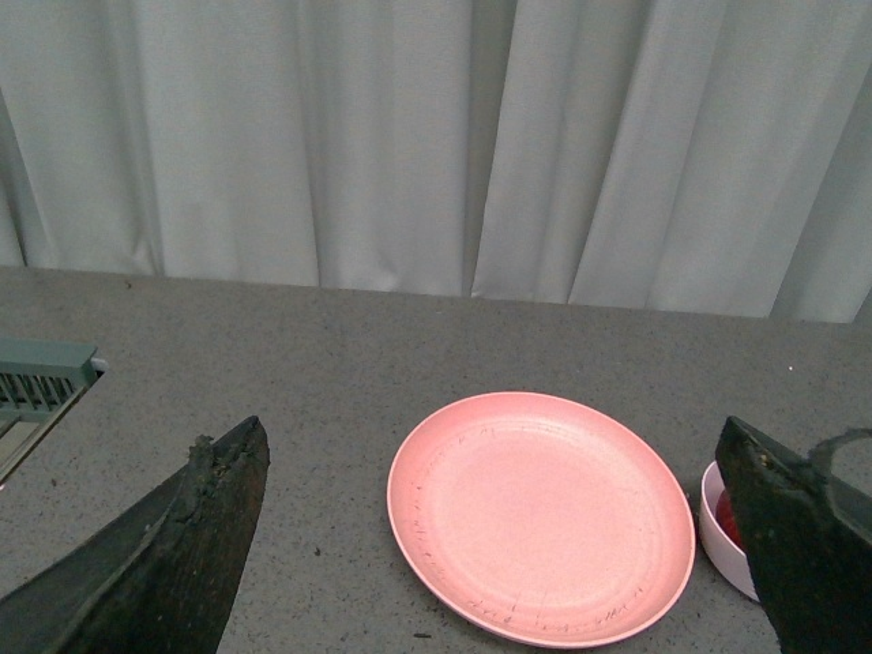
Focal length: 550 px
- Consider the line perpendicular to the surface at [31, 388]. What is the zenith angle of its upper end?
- 90°
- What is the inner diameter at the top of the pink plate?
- 8 inches
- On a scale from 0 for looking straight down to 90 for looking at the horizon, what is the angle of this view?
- 57°
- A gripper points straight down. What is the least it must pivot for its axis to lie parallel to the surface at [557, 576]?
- 88°
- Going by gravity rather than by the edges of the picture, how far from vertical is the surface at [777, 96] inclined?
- 3°
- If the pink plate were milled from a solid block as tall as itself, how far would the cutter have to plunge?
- 1 inch
